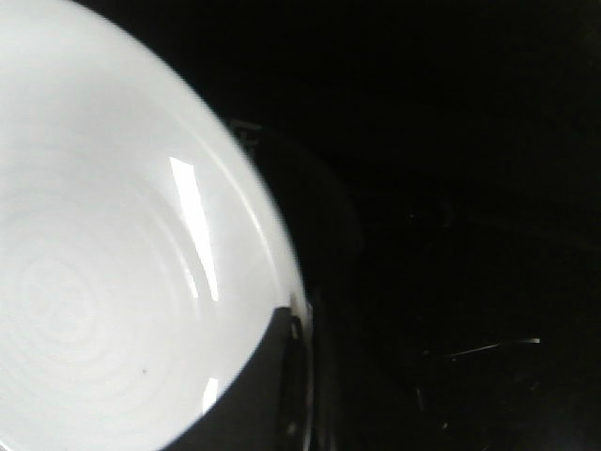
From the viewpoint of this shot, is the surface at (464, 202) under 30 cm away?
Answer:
yes
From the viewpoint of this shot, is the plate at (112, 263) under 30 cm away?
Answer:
yes
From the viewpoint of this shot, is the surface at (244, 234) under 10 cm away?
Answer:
no
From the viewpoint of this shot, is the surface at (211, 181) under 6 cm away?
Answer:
no
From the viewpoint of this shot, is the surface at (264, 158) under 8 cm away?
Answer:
no
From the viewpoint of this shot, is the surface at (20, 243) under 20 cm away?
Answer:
yes
